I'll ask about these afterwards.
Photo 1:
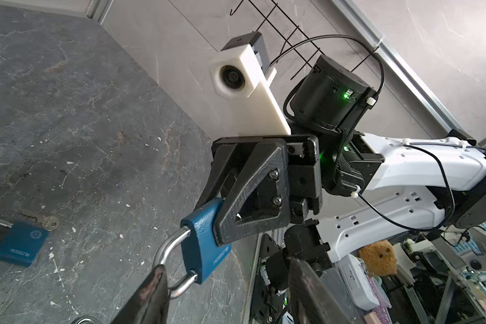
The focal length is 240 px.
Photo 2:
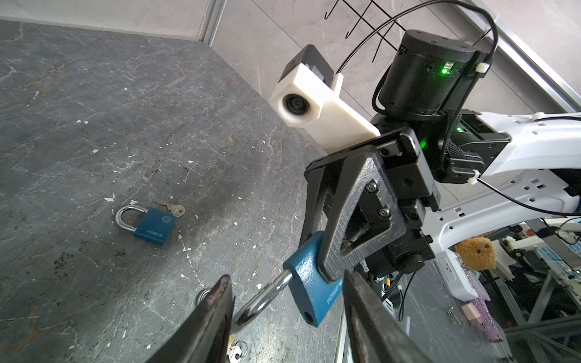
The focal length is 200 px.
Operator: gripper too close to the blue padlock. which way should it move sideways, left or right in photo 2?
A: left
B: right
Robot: B
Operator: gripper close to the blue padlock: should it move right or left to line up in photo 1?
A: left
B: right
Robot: A
